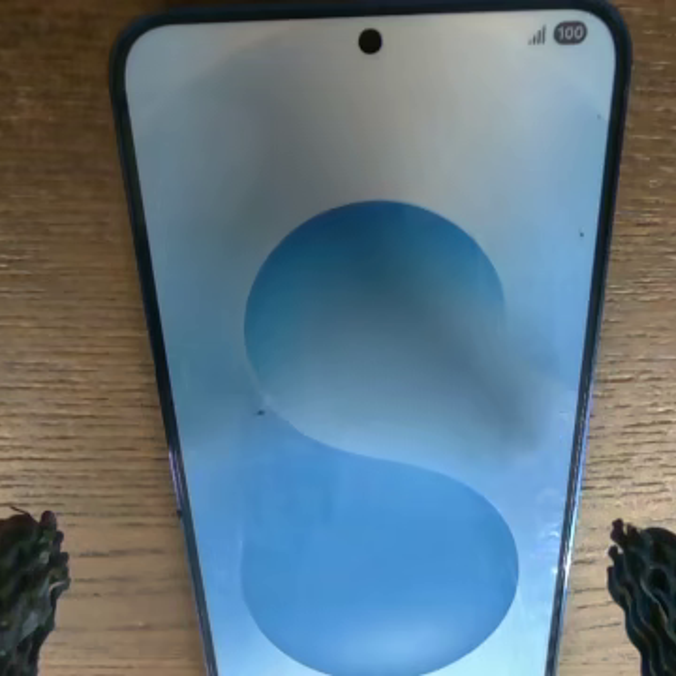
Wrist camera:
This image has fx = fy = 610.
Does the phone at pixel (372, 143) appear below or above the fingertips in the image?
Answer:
Above.
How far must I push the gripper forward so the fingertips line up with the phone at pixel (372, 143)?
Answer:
0.025 metres.
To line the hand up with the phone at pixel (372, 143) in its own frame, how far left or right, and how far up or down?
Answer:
Right by 0.004 metres, then up by 0.058 metres.
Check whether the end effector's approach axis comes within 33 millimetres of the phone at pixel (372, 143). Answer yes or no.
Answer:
No.
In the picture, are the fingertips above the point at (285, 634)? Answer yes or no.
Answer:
Yes.
